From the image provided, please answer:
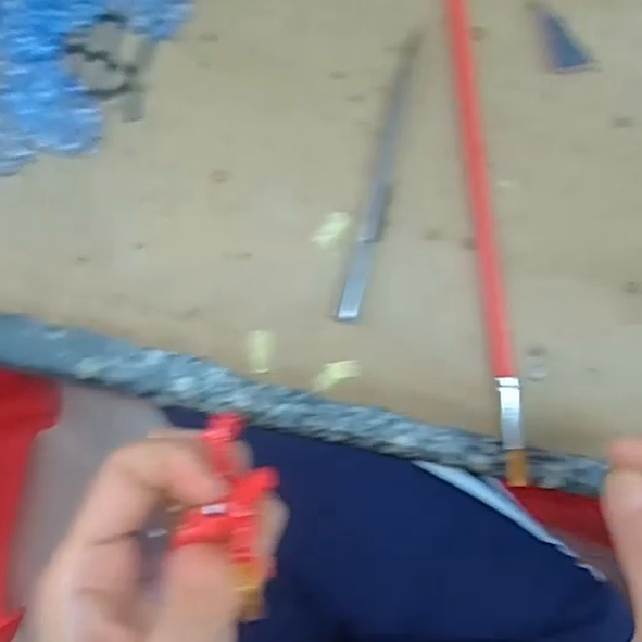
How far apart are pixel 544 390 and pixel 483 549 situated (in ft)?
0.452

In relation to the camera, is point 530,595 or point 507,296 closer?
point 507,296

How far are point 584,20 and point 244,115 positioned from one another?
0.170m

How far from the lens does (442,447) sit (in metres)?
0.329

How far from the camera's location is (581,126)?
0.335 m

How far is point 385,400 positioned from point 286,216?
0.313ft

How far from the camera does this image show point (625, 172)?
0.334 metres

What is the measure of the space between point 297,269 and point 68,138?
0.363 feet

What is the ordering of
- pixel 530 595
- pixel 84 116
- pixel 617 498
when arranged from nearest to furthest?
pixel 617 498 < pixel 84 116 < pixel 530 595

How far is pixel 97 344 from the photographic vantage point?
320mm

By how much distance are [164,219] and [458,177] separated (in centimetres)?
13.5

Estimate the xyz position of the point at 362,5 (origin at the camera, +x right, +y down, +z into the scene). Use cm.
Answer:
(2.0, -14.6, 33.4)

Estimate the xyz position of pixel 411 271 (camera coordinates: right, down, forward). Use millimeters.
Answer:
(42, -23, 324)

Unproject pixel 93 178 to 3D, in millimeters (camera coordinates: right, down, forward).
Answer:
(-99, -62, 321)

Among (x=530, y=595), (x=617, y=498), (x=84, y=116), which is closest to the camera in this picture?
(x=617, y=498)

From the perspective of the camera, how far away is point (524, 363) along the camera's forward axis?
0.325 meters

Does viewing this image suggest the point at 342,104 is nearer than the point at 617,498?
No

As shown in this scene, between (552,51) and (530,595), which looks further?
(530,595)

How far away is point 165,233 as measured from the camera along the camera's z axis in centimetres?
32.2

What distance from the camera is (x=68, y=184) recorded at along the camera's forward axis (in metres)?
0.320

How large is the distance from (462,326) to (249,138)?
130 mm

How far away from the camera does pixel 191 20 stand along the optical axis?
0.329 m

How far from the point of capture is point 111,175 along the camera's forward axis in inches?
12.69
